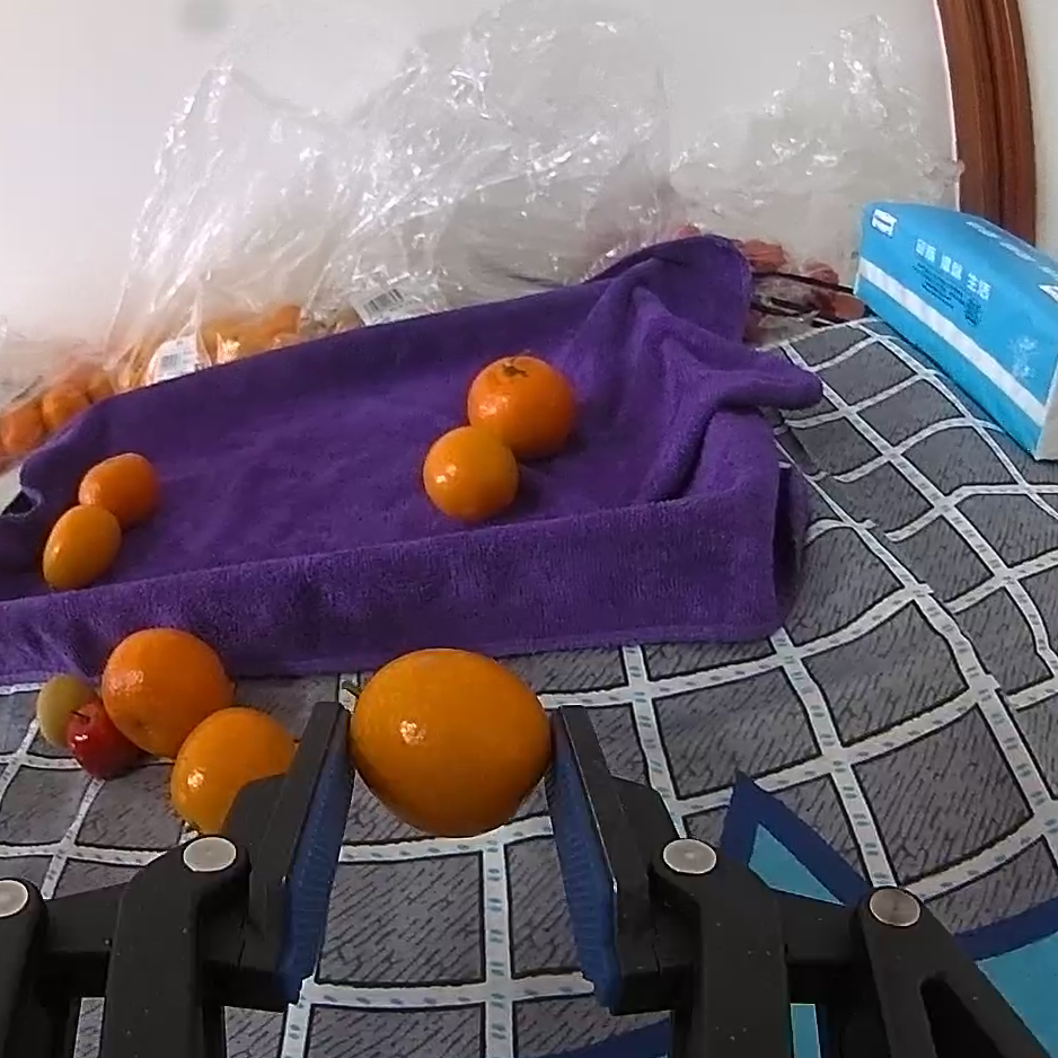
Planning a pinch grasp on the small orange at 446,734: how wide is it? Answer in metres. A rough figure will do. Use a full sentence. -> From the image, the width of the small orange at 446,734 is estimated at 0.03 metres.
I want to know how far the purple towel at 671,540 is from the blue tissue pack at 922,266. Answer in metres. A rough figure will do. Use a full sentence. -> The 3D distance between the purple towel at 671,540 and the blue tissue pack at 922,266 comes to 0.21 metres.
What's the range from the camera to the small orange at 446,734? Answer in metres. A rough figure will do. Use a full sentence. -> Looking through the camera, the small orange at 446,734 is about 0.10 metres away.
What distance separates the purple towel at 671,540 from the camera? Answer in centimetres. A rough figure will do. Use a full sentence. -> The purple towel at 671,540 is at a depth of 18 centimetres.
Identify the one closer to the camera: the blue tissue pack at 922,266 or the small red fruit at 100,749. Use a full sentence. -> Out of the blue tissue pack at 922,266 and the small red fruit at 100,749, closest to the camera is the small red fruit.
